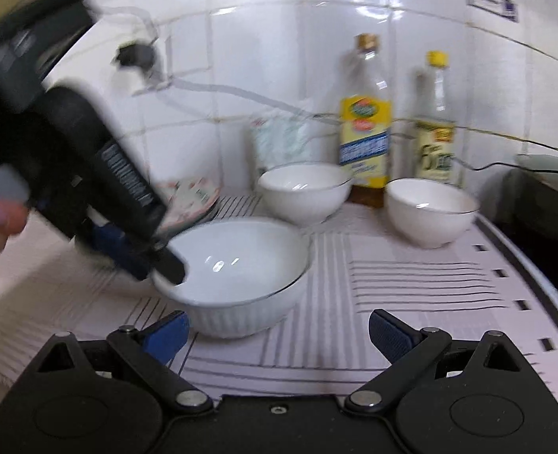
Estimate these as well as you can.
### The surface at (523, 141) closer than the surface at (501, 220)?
Yep

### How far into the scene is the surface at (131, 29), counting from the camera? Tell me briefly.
It's 417 millimeters away.

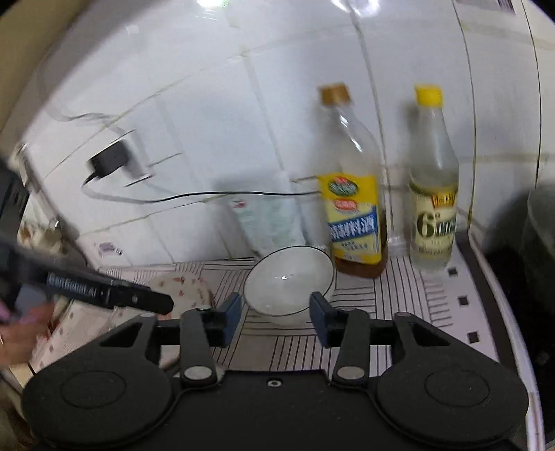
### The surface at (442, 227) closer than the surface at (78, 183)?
Yep

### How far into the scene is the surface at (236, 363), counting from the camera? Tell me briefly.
It's 309 millimeters away.

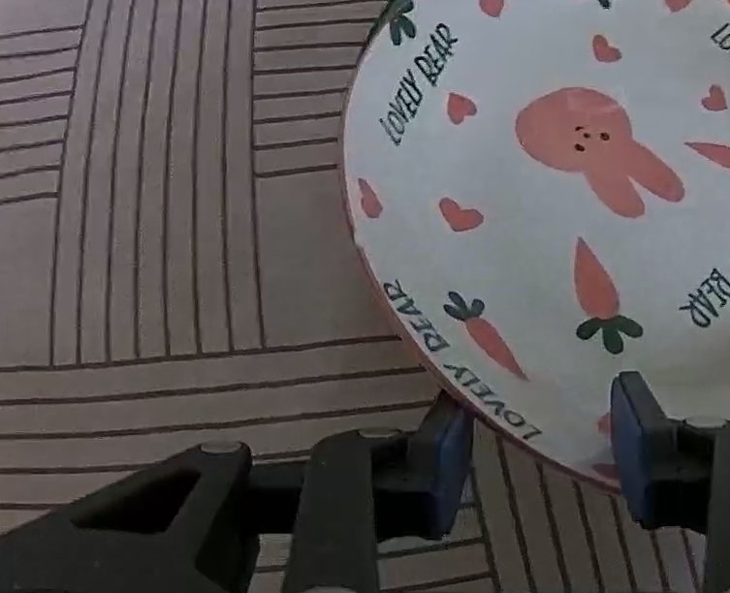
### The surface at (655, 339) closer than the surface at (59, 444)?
Yep

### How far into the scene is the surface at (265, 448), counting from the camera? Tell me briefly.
It's 213 millimeters away.

